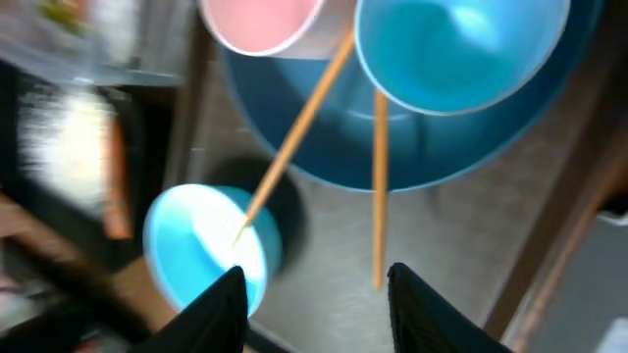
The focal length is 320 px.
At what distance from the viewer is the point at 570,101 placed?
7.16 inches

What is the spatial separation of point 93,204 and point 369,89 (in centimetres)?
34.7

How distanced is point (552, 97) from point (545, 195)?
0.230ft

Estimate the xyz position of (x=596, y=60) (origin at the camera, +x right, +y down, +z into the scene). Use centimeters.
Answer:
(15.8, -6.4, 17.5)

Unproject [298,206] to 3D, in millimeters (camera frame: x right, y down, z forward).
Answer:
(-10, 26, 264)

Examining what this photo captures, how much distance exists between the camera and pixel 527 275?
0.201m

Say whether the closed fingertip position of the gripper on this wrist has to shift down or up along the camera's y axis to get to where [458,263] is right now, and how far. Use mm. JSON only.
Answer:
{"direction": "down", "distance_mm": 26}

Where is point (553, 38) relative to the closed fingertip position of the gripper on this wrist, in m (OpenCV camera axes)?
(0.087, -0.083, 0.017)

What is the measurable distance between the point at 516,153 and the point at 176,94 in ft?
0.897

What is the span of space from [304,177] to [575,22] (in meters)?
0.185

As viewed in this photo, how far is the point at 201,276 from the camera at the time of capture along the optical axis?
0.987ft

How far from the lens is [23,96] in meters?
0.396

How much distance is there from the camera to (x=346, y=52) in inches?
7.25

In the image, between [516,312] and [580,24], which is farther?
[516,312]

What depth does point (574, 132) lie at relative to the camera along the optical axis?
0.183 meters

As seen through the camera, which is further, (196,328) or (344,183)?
(344,183)

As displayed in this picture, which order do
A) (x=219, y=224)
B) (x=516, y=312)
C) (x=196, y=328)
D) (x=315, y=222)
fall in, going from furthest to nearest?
1. (x=219, y=224)
2. (x=315, y=222)
3. (x=516, y=312)
4. (x=196, y=328)

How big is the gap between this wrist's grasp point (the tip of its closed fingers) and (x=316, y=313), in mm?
197

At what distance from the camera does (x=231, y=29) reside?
17.0cm

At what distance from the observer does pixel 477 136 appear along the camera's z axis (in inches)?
7.35

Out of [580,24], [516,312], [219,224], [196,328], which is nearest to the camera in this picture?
[196,328]

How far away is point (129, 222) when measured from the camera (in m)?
0.310

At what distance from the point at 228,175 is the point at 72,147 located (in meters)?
0.225

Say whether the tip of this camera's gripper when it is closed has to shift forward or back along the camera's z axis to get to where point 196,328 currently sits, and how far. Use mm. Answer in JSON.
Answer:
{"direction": "back", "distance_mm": 34}

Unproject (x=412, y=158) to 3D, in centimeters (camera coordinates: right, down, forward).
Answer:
(6.7, -1.1, 21.0)

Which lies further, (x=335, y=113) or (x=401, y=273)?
(x=335, y=113)

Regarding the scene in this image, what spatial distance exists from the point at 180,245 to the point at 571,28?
31.7cm
